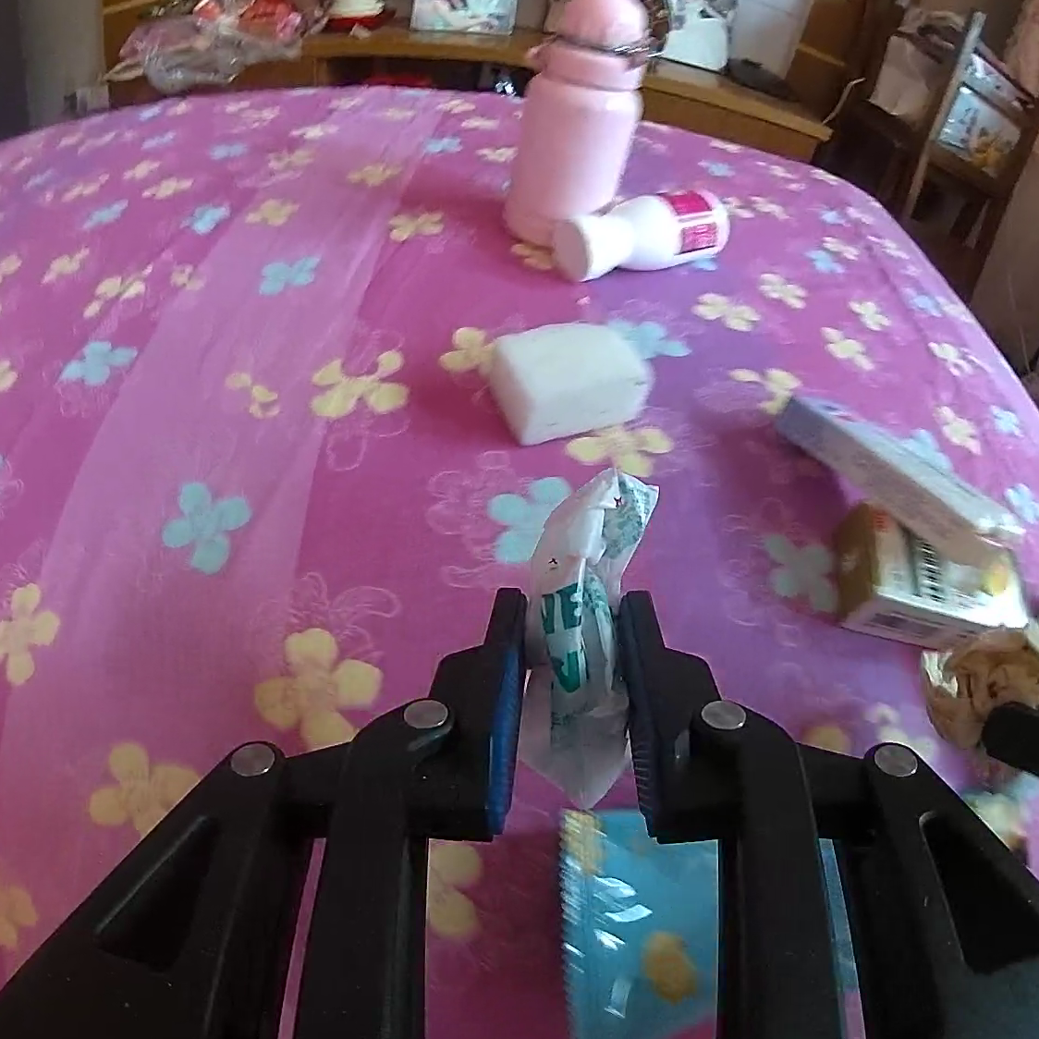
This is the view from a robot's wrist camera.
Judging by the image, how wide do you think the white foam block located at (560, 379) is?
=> 2.5 in
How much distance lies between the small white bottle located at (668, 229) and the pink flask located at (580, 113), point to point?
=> 3.4 in
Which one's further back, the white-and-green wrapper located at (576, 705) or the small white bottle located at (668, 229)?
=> the small white bottle
